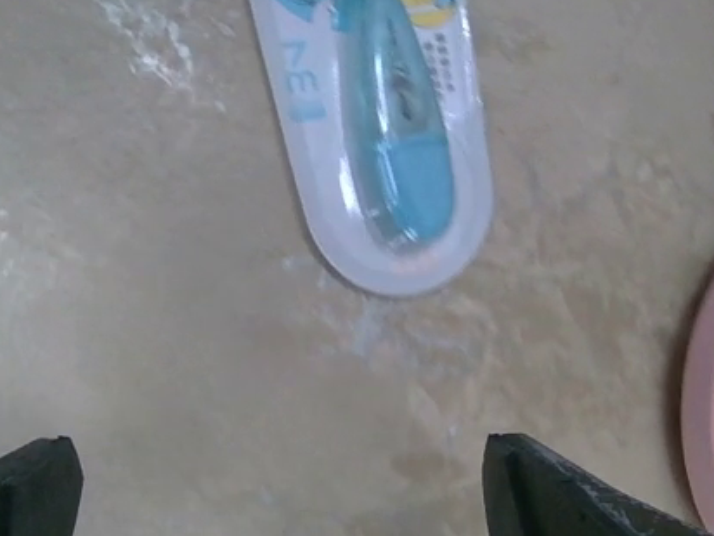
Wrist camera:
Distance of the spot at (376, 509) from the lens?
Somewhere near 25 cm.
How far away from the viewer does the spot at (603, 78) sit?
Looks like 29 cm.
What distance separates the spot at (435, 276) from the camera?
About 26 cm from the camera.
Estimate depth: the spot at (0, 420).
The camera is 22 cm from the spot at (0, 420).
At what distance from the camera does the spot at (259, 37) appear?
Close to 25 cm.
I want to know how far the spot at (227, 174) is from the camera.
About 24 cm from the camera.
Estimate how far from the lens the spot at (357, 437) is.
The spot at (357, 437) sits about 25 cm away.
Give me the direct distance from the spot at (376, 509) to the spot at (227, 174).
Looks like 12 cm.
